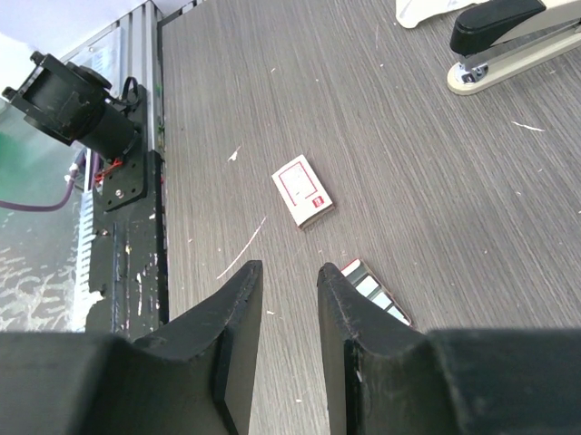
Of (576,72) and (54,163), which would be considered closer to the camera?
(576,72)

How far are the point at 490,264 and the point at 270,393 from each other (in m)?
0.206

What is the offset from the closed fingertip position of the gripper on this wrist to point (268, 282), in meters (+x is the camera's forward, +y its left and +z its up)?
(0.221, 0.020, -0.041)

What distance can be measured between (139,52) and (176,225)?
336 mm

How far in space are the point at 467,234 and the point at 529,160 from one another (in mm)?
78

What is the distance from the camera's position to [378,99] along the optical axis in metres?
0.397

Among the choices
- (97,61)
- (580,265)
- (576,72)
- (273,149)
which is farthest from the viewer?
(97,61)

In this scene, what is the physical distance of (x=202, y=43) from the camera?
22.58 inches

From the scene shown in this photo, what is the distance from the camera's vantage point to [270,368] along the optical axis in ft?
1.102

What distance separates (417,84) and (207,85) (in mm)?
281

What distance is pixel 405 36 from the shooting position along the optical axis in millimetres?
414

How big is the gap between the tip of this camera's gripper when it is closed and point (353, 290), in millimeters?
43

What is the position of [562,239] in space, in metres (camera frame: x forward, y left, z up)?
(0.278, -0.196, -0.016)

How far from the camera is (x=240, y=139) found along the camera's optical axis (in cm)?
46.2

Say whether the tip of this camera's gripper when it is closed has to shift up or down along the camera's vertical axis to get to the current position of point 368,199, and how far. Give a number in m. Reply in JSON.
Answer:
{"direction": "up", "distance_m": 0.036}

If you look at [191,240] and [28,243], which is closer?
[191,240]

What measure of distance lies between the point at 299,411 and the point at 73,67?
1.404 feet

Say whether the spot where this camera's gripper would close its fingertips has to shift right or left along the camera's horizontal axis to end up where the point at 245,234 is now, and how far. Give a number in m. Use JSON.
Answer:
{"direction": "left", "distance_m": 0.045}

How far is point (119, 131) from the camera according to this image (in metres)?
0.504

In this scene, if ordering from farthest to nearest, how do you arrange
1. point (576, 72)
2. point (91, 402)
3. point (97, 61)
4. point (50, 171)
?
point (97, 61) > point (50, 171) > point (576, 72) > point (91, 402)

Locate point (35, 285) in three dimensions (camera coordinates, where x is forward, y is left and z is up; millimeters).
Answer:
(517, 336, -90)

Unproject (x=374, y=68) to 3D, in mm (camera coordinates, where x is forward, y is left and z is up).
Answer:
(415, -89, 158)

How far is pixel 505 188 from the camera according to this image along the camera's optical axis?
1.013 ft

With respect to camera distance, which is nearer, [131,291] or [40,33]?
[131,291]

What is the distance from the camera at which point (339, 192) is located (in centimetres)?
37.4

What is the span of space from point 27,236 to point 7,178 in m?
0.168

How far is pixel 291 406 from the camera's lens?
0.316 meters
